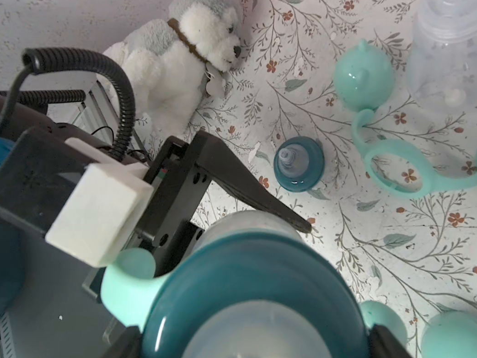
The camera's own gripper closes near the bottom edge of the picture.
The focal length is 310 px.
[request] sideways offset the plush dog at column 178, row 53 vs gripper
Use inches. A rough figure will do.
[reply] left 4 in
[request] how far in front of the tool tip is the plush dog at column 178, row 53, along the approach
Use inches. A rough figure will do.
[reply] about 15 in
